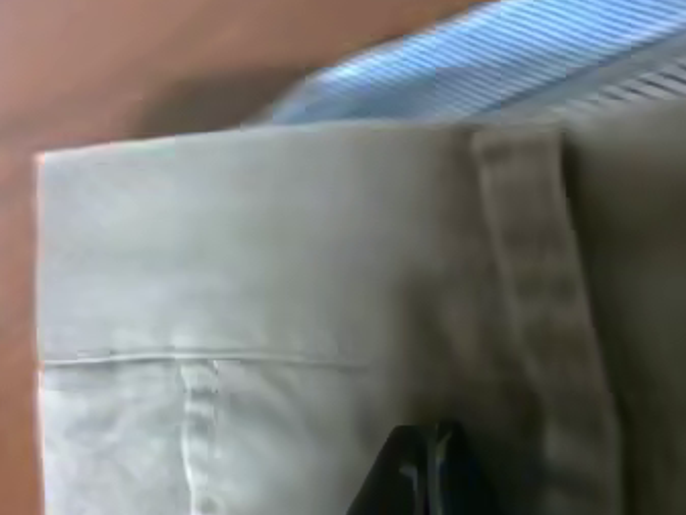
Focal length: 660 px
> does point (395, 497) sit closer to the lens than point (385, 251) does
Return a boolean.
True
> How far back from the lens is point (53, 259)?
Depth: 133 mm.
> Point (222, 452) — depth?
The camera is 117 mm from point (222, 452).
